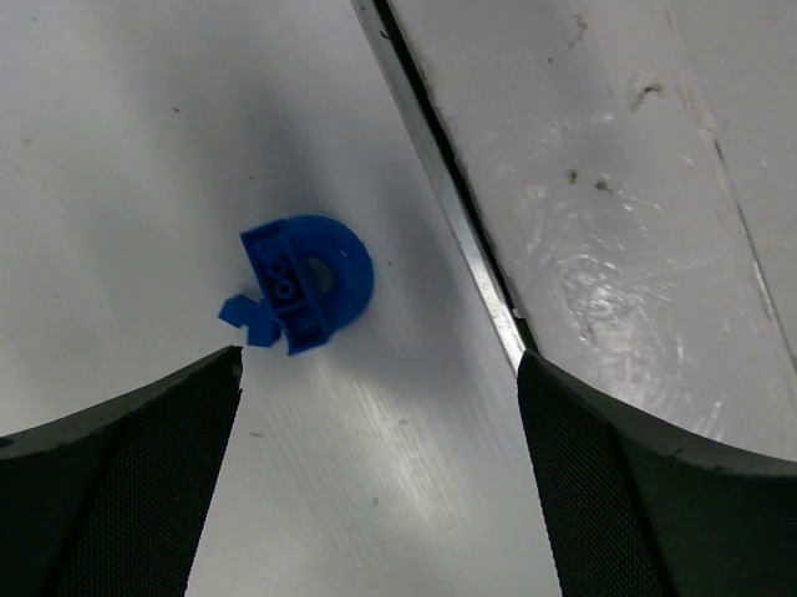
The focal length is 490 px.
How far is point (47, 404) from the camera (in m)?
0.207
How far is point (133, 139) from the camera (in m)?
0.187
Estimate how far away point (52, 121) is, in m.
0.186
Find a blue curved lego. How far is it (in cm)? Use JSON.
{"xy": [294, 307], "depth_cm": 17.7}
